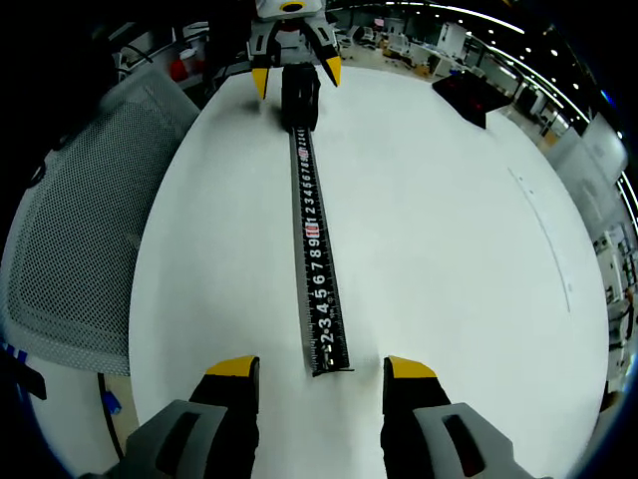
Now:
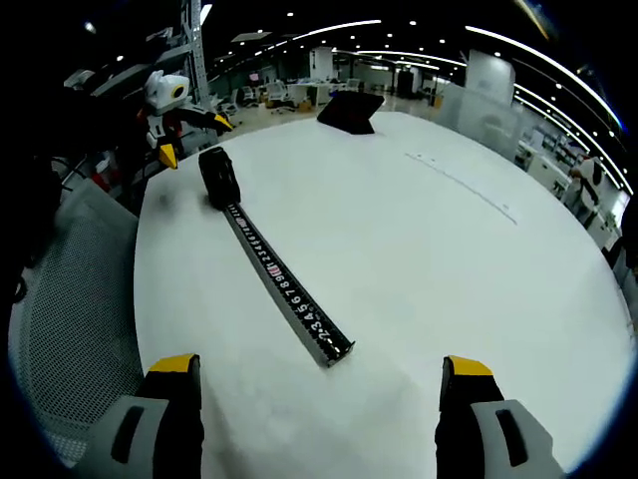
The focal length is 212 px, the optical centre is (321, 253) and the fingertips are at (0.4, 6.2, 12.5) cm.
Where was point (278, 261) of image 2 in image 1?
[322, 221]
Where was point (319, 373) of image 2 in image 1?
[301, 377]
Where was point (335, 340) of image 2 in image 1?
[335, 351]
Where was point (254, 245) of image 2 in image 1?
[304, 188]
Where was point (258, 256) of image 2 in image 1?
[302, 204]
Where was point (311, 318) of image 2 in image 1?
[324, 311]
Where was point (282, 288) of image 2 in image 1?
[310, 257]
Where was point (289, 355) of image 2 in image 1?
[280, 341]
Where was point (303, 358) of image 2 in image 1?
[293, 352]
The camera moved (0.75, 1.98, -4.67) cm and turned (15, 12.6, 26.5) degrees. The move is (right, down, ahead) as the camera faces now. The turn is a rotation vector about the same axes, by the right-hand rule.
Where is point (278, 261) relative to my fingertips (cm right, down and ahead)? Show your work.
Match in image 1: (322, 221)
Lens distortion: small
With the camera's turn undone = (322, 221) rotated by (-15, -12.6, -26.5) degrees = (274, 289)
Shift in y = 289 - 261 = 28 px
Pixels from centre = 289 - 253 = 36 px
Depth = (focal length * move down - pixels from centre * move ahead) / shift = (212 * 1.98 - 36 * (-4.67)) / 28 = (419.76 - (-168.12)) / 28 = 587.88 / 28 = 21.0 cm
Right of the camera = (x - centre x) * depth / focal length = (278 - 321) * 21.0 / 212 = -4.3 cm
Down from the camera = (y - centre y) * depth / focal length = (261 - 253) * 21.0 / 212 = 0.8 cm
Offset = (right, down, depth) - fingertips = (-4.3, 0.8, 21.0) - (0.4, 6.2, 12.5) = (-4.7, -5.4, 8.5) cm
Is that point where the fingertips would close? no
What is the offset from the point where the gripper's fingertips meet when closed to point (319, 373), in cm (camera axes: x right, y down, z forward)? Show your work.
Match in image 1: (301, 377)
Lens distortion: noticeable, but triangulation still works here
With the camera's turn undone = (301, 377) rotated by (-15, -12.6, -26.5) degrees = (332, 475)
Shift in y = 475 - 373 = 102 px
Pixels from centre = 475 - 253 = 222 px
Depth = (focal length * move down - pixels from centre * move ahead) / shift = (212 * 1.98 - 222 * (-4.67)) / 102 = (419.76 - (-1036.74)) / 102 = 1456.5 / 102 = 14.3 cm
Right of the camera: about -0.2 cm
Down from the camera: about 9.2 cm
Offset = (right, down, depth) - fingertips = (-0.2, 9.2, 14.3) - (0.4, 6.2, 12.5) = (-0.6, 3.0, 1.8) cm
Is that point where the fingertips would close? no
